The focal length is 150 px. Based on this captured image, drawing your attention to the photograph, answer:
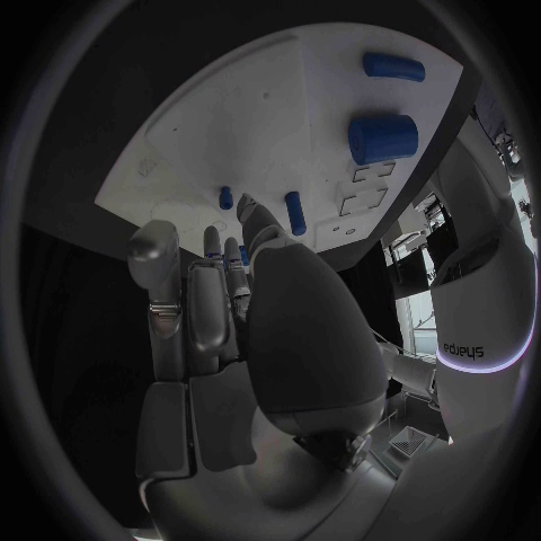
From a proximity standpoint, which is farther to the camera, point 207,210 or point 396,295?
point 396,295

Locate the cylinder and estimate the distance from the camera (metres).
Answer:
(382, 139), 0.083 metres

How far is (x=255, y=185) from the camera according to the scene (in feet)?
0.443

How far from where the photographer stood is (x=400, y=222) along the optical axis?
111.9 cm

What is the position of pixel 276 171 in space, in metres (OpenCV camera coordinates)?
(0.009, -0.071, 0.126)

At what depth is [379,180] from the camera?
0.146 metres

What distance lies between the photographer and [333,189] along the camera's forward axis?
180 mm

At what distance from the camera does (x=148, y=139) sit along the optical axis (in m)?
0.067

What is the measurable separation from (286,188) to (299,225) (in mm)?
34

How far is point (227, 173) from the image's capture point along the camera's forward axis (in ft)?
0.379

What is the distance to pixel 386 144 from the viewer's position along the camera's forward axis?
0.276 feet

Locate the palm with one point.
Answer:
(299, 338)

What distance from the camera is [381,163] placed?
0.126 meters

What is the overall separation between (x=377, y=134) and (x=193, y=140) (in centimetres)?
13.7

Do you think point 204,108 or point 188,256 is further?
point 188,256

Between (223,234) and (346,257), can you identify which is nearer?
(223,234)

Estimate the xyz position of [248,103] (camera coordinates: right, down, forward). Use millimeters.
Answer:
(-11, -81, 71)

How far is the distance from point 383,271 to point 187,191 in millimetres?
1707
